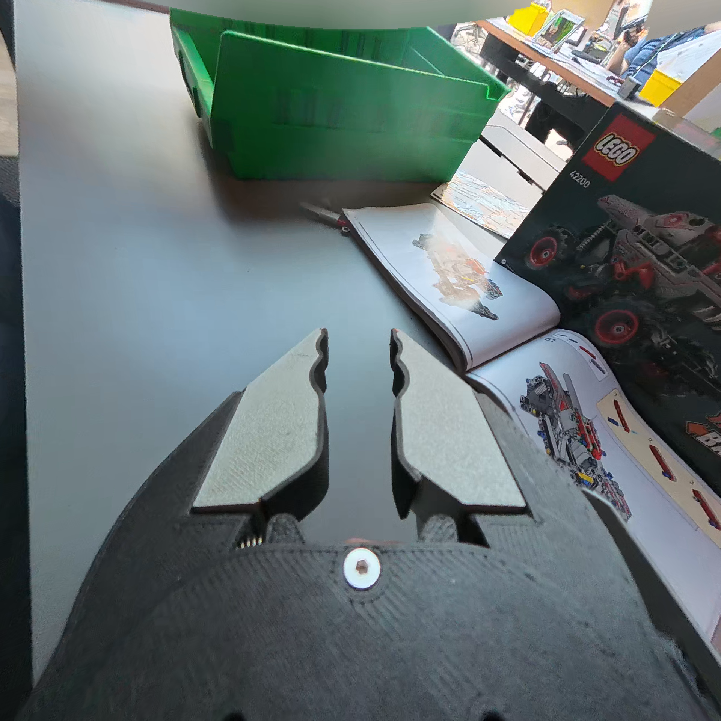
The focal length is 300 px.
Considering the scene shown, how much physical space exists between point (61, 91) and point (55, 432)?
0.357 meters

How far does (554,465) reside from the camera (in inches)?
2.83

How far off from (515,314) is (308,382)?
21.6cm

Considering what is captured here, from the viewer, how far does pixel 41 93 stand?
283 mm

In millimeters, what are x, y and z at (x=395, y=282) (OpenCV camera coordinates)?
(30, -67, 259)

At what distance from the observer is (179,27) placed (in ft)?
1.032

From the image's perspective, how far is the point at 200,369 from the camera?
179 millimetres

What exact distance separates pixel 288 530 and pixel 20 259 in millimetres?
278

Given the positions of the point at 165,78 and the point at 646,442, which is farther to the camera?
the point at 165,78

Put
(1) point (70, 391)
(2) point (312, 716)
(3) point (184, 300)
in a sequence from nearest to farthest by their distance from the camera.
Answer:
(2) point (312, 716)
(1) point (70, 391)
(3) point (184, 300)

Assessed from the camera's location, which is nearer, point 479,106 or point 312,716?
point 312,716

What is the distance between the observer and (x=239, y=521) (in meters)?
0.060

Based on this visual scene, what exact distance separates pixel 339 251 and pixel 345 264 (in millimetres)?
16

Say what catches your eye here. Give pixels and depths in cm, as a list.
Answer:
- open instruction booklet [507,351]: 25.2 cm

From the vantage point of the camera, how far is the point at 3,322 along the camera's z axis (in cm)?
17.3

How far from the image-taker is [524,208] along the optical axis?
413 mm

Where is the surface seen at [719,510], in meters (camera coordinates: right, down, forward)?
(0.258, 0.108, 0.217)

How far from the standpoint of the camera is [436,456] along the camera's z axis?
0.074 m
